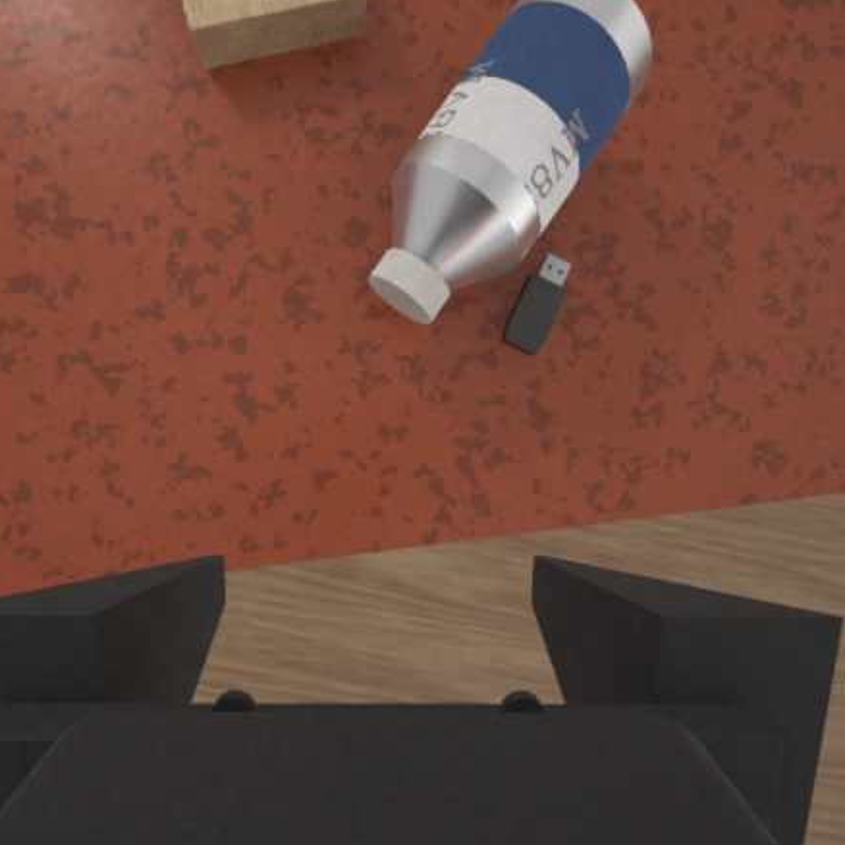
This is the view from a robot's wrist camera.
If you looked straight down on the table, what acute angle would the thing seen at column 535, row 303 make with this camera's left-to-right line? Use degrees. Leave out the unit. 65
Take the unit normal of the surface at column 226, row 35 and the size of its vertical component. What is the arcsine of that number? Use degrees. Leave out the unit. 0
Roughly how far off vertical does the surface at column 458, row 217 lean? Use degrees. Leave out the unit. 55
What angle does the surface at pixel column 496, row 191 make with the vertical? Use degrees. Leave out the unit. 77
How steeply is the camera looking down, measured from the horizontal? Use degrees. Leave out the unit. 81
